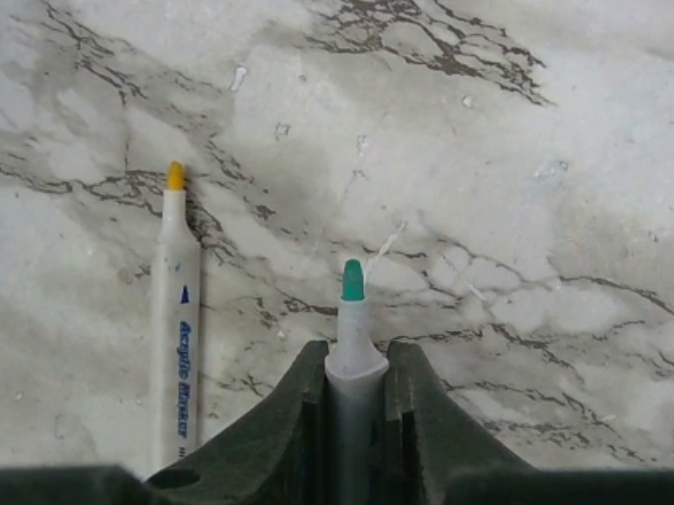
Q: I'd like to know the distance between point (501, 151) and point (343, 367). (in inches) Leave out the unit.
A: 3.0
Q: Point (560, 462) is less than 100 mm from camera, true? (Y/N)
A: N.
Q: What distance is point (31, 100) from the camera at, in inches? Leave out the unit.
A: 6.8
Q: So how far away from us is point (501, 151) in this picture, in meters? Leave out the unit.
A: 0.162
